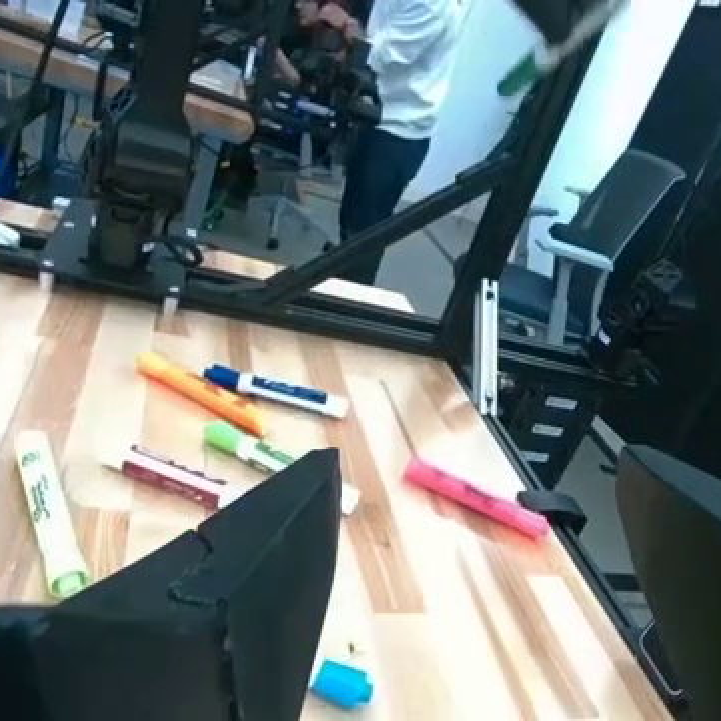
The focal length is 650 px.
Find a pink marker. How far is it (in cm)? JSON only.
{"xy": [425, 473], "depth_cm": 51.5}
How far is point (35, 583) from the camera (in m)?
0.321
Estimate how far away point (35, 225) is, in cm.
67.1
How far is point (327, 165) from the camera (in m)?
3.333
